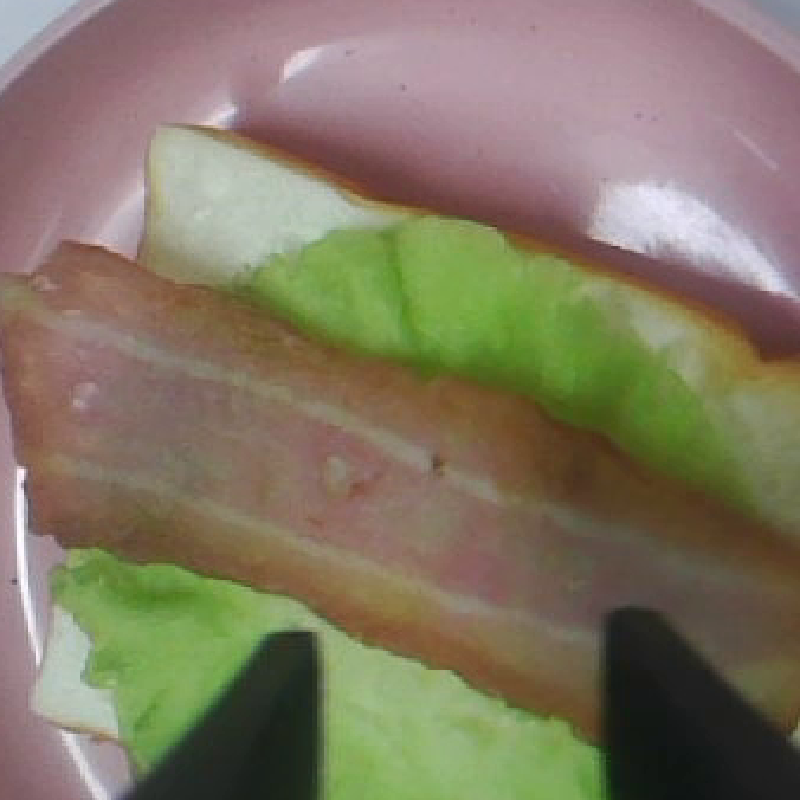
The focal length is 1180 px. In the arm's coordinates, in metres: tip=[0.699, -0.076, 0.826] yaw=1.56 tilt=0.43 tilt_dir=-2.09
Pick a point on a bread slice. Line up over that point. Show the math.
Bread slice: pixel (216, 195)
Going straight down, the gripper lands at: (563, 571)
Error right in the picture ≈ -0.065 m
Error up in the picture ≈ 0.052 m
Picture right, in the arm's axes = (cos(yaw), sin(yaw)) = (cos(1.56), sin(1.56)) = (0.011, 1.000)
Picture up, in the arm's axes = (-sin(yaw), cos(yaw)) = (-1.000, 0.011)
Move = error right * picture right + error up * picture up = -0.065 * (0.011, 1.000) + 0.052 * (-1.000, 0.011) = (-0.053, -0.064) m
New position = tip + move = (0.699, -0.076) + (-0.053, -0.064) = (0.646, -0.140) m
Distance to move = sqrt((-0.053)^2 + (-0.064)^2) = 0.083 m
Lined up before moving (within 0.02 m)? 0.083 >= 0.02, so no
